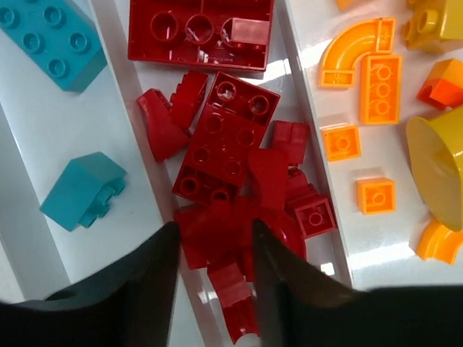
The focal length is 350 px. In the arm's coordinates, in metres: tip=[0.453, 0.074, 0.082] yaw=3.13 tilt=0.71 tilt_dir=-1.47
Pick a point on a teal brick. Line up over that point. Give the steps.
Teal brick: at (21, 0)
Where the gripper would land: (221, 214)
Gap right in the image ~ -0.090 m
Gap up in the image ~ 0.101 m
Image right, in the arm's axes = (cos(yaw), sin(yaw)) = (cos(3.13), sin(3.13)) = (-1.000, 0.012)
Image up, in the arm's axes = (-sin(yaw), cos(yaw)) = (-0.012, -1.000)
Move = gap right * image right + gap up * image up = -0.090 * (-1.000, 0.012) + 0.101 * (-0.012, -1.000) = (0.089, -0.102) m
Goal = tip + move = (0.453, 0.074) + (0.089, -0.102) = (0.542, -0.028) m
Distance to move = sqrt(0.089**2 + (-0.102)**2) = 0.135 m
Lined up already (within 0.02 m)? 0.135 >= 0.02, so no
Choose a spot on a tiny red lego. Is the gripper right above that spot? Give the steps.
Tiny red lego: at (168, 138)
Where the gripper would land: (221, 214)
Gap right in the image ~ -0.026 m
Gap up in the image ~ 0.037 m
Image right, in the arm's axes = (cos(yaw), sin(yaw)) = (cos(3.13), sin(3.13)) = (-1.000, 0.012)
Image up, in the arm's axes = (-sin(yaw), cos(yaw)) = (-0.012, -1.000)
Move = gap right * image right + gap up * image up = -0.026 * (-1.000, 0.012) + 0.037 * (-0.012, -1.000) = (0.026, -0.037) m
Goal = tip + move = (0.453, 0.074) + (0.026, -0.037) = (0.479, 0.037) m
Distance to move = sqrt(0.026**2 + (-0.037)**2) = 0.045 m
Lined up (within 0.02 m)? 0.045 >= 0.02, so no
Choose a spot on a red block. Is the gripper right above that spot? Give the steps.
Red block: at (182, 26)
Where the gripper would land: (221, 214)
Gap right in the image ~ -0.016 m
Gap up in the image ~ 0.087 m
Image right, in the arm's axes = (cos(yaw), sin(yaw)) = (cos(3.13), sin(3.13)) = (-1.000, 0.012)
Image up, in the arm's axes = (-sin(yaw), cos(yaw)) = (-0.012, -1.000)
Move = gap right * image right + gap up * image up = -0.016 * (-1.000, 0.012) + 0.087 * (-0.012, -1.000) = (0.015, -0.087) m
Goal = tip + move = (0.453, 0.074) + (0.015, -0.087) = (0.468, -0.013) m
Distance to move = sqrt(0.015**2 + (-0.087)**2) = 0.088 m
Lined up (within 0.02 m)? 0.088 >= 0.02, so no
